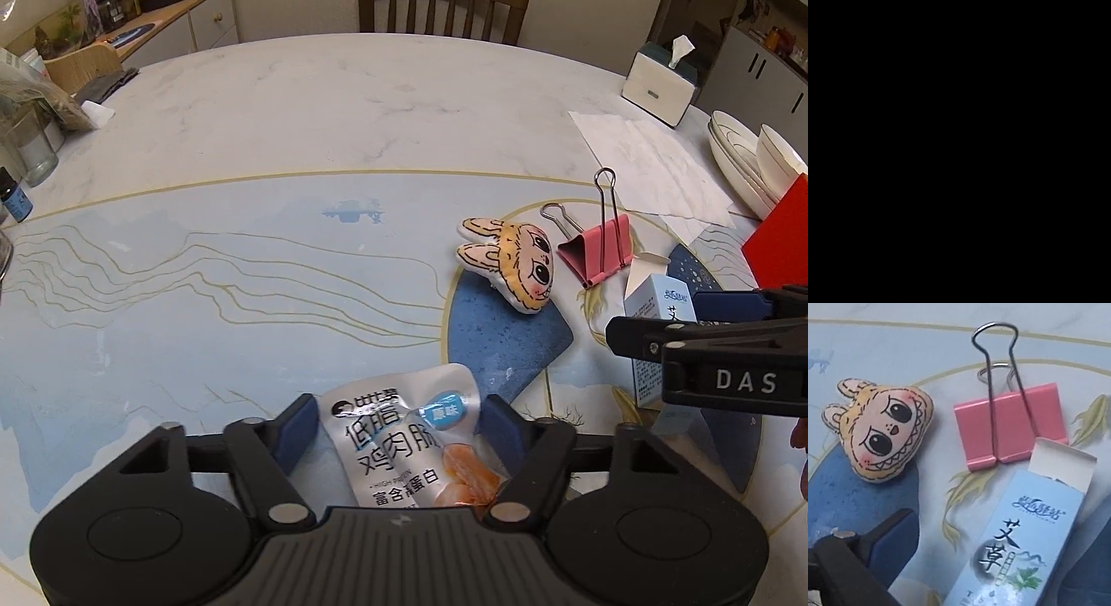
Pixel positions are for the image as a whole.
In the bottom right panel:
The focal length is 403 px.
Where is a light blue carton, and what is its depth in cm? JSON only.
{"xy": [1022, 550], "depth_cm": 14.4}
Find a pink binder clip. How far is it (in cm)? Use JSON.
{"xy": [1009, 426], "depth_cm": 19.5}
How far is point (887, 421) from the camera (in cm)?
19.0
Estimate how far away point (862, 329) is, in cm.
27.1
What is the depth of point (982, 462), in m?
0.196
